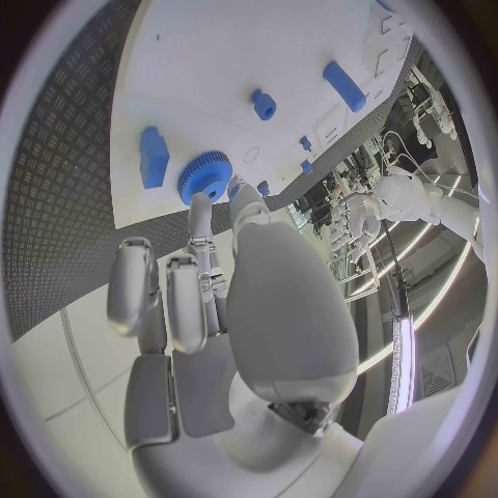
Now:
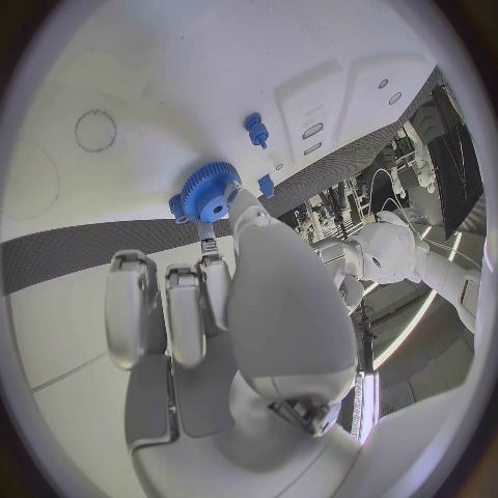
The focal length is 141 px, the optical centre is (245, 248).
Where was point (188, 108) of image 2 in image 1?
[282, 143]
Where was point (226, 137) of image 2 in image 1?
[291, 149]
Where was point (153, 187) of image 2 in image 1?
[254, 178]
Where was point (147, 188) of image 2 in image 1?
[252, 179]
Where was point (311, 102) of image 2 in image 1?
[328, 123]
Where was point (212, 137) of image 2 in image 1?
[286, 151]
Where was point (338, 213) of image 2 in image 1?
[363, 174]
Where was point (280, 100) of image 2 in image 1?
[314, 128]
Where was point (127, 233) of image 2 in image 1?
[222, 213]
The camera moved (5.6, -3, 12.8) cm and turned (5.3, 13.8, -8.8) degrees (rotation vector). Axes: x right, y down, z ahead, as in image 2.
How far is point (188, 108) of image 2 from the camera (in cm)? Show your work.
Match in image 1: (282, 143)
Lens distortion: too large to triangulate
Depth ≈ 6.1 cm
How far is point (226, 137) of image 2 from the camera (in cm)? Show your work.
Match in image 1: (291, 149)
Lens distortion: too large to triangulate
Depth ≈ 9.8 cm
